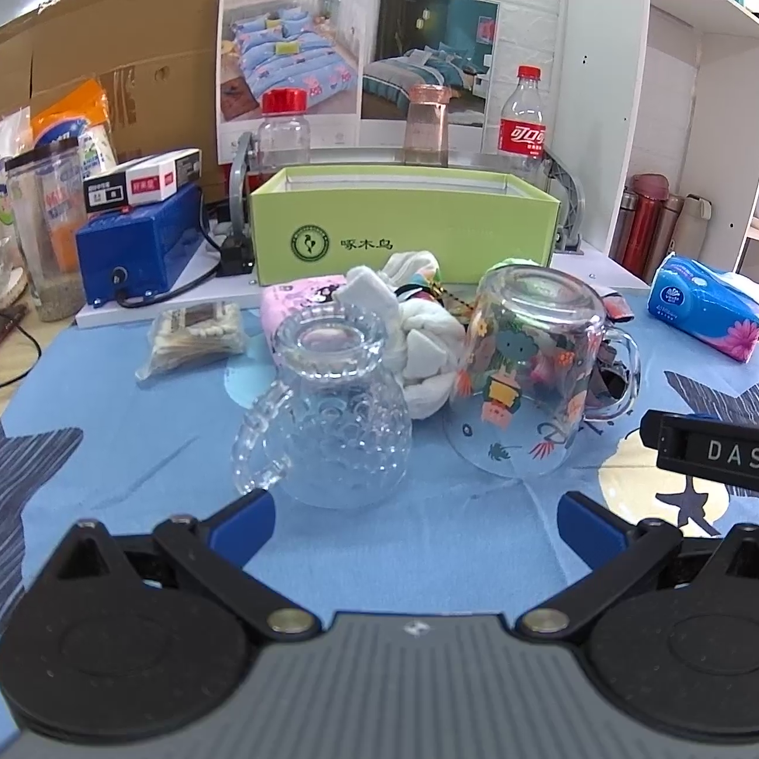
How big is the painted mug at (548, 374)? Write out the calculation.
True span: about 11.3 cm
Endpoints: (522, 476), (574, 278)
Span in the image = sqrt((574 - 522)^2 + (476 - 278)^2) = 205 px
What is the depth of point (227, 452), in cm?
23.5
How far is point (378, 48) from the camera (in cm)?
47.2
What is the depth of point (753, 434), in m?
0.113
